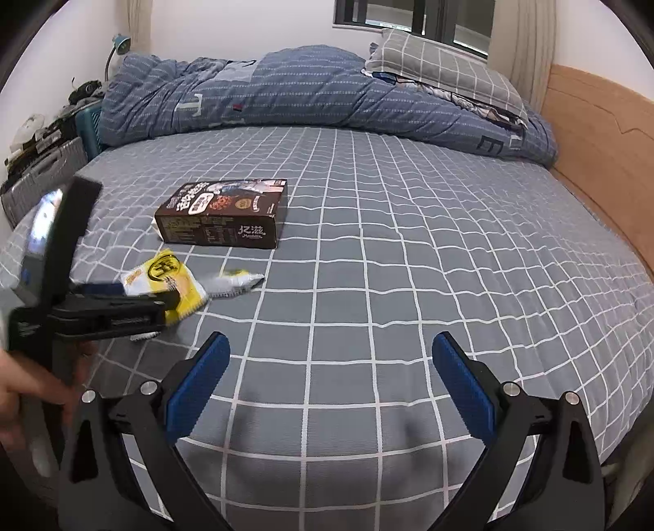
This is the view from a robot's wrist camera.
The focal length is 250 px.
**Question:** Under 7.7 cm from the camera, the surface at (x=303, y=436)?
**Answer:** no

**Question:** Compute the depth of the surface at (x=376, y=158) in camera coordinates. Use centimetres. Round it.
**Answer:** 56 cm

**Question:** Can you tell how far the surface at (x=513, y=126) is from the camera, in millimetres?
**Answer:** 675 mm

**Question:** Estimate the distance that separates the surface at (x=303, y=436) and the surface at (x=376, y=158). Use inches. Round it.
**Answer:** 22 in

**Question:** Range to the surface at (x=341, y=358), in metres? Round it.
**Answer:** 0.19 m

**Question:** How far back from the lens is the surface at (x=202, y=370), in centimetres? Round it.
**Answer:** 8 cm

